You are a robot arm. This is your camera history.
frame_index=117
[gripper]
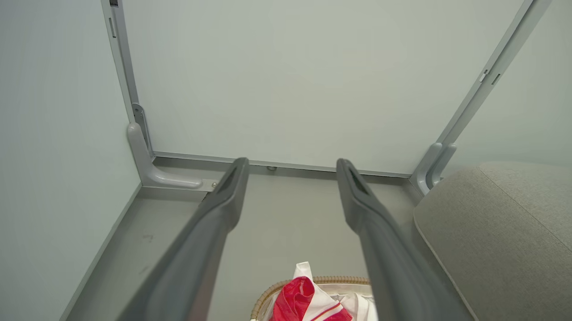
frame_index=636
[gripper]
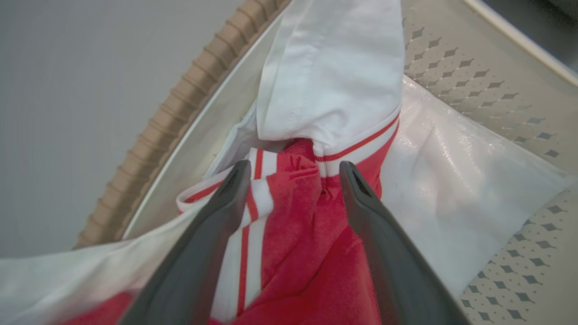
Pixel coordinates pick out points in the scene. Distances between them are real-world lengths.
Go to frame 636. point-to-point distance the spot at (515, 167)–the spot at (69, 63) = 0.431 meters
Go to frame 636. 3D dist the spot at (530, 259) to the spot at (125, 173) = 0.245 meters
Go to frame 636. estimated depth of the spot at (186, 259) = 0.061 meters
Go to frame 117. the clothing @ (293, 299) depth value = 0.338 meters
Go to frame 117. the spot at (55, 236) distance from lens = 0.305 meters
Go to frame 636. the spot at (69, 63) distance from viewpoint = 0.224 meters
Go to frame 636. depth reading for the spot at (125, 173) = 0.077 meters
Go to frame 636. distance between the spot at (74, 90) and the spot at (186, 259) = 0.277 meters
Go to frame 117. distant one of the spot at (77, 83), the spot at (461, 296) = the spot at (461, 296)
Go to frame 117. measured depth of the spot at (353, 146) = 0.739 meters
